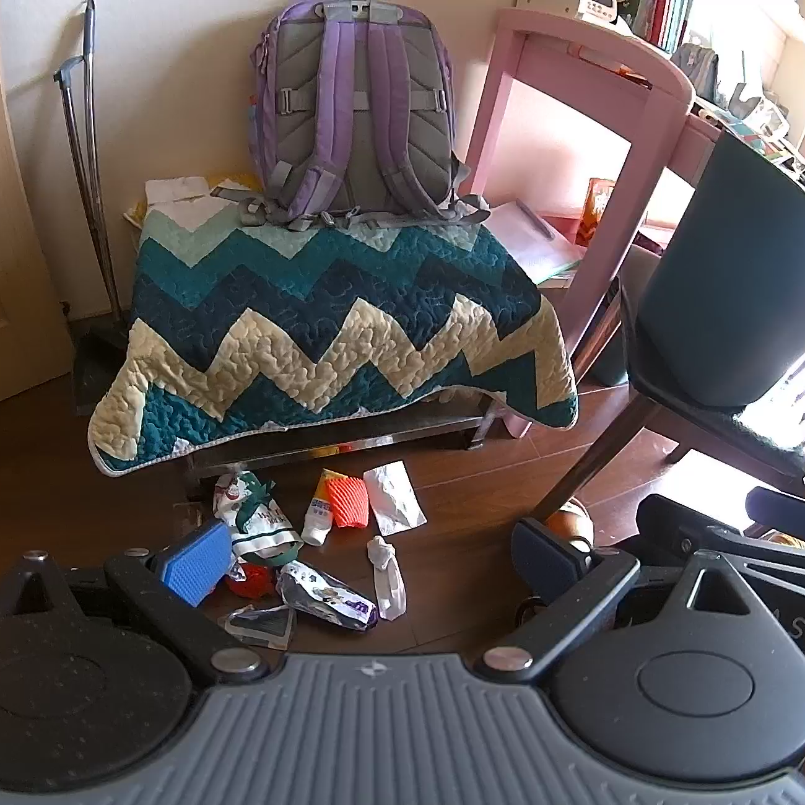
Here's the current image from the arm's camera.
If the metal-handled dustpan should be pushed away from the silver wrapper, do the fingers go on its left or right side in the camera image?
Answer:
right
Sliding the metal-handled dustpan straight sideways out of the frame, which way is the longer trip, right or left?
Answer:
right
